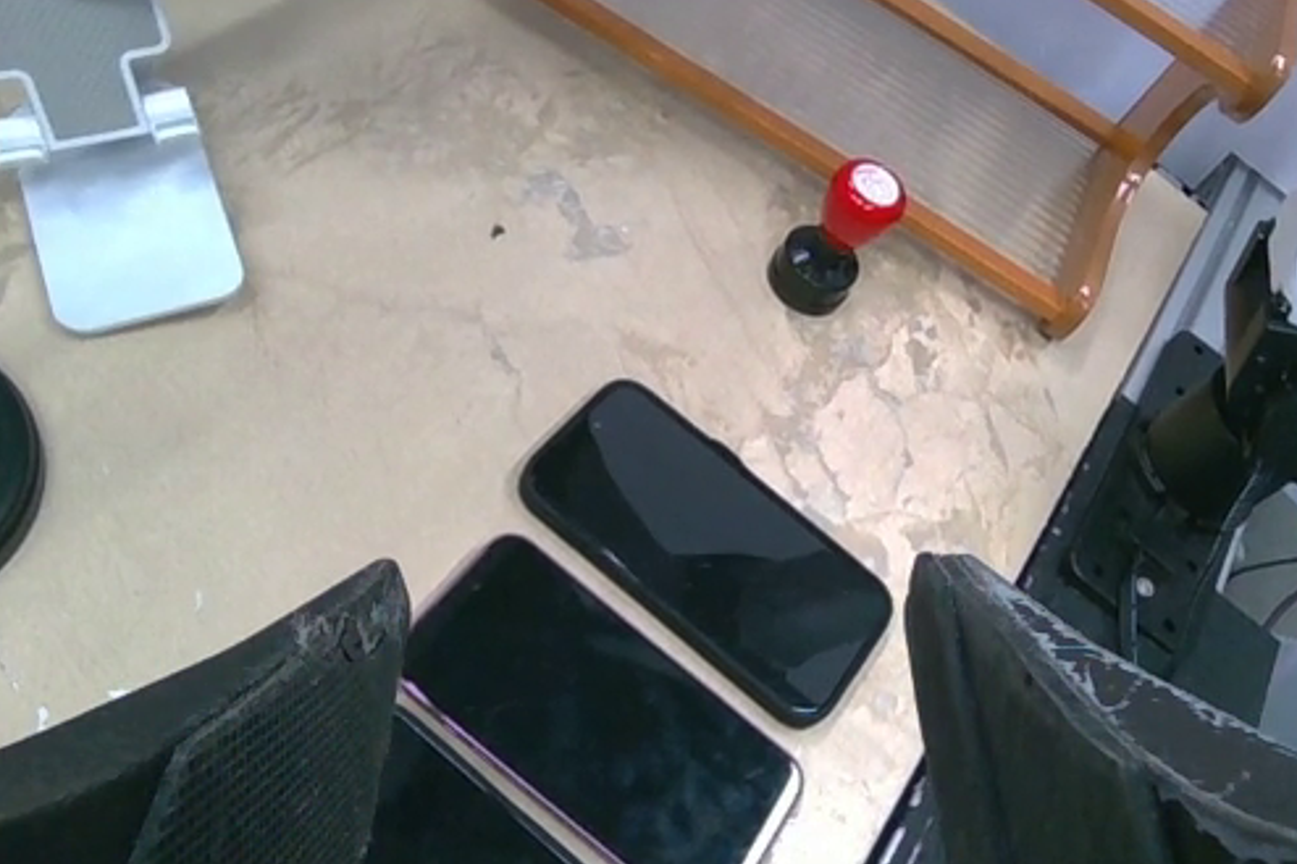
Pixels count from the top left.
Question: camera to the phone at pixel x=649, y=497 distance pls
A rough figure will do.
Answer: 454 millimetres.

Question: What is the longest measurement of the phone at pixel x=649, y=497? A rough figure will do.
Answer: 151 millimetres.

